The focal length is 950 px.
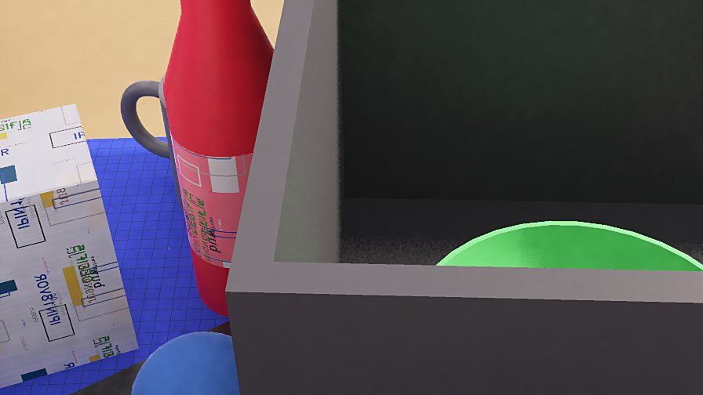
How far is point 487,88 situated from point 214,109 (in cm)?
17.7

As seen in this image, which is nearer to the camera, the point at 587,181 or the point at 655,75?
the point at 655,75

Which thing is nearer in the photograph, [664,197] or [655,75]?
[655,75]

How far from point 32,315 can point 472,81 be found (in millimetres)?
268

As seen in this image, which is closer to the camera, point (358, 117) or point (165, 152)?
point (358, 117)

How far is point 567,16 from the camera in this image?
50.9cm

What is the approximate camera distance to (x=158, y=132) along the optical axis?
2243mm

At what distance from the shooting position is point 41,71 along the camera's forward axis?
8.042 ft

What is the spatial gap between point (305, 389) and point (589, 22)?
320 mm

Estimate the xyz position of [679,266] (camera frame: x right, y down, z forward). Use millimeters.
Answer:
(166, 35, 481)

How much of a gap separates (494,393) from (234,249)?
8.2cm

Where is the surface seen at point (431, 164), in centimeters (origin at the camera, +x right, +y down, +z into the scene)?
(4.9, -2.0, 57.9)

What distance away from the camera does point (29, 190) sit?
429mm

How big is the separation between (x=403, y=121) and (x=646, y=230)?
16.1cm

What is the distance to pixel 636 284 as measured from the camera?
0.787 ft

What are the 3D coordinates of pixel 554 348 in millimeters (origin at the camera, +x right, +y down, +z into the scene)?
(53, 40, 249)

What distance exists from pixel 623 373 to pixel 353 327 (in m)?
0.074

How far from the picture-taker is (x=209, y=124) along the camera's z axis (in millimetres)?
440

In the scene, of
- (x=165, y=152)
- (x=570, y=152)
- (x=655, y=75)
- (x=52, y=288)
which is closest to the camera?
(x=52, y=288)

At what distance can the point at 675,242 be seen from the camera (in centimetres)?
56.4

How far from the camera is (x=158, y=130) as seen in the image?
2.250 m

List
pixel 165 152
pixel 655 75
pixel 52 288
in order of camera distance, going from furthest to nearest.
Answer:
1. pixel 165 152
2. pixel 655 75
3. pixel 52 288

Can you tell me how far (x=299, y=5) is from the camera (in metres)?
0.350
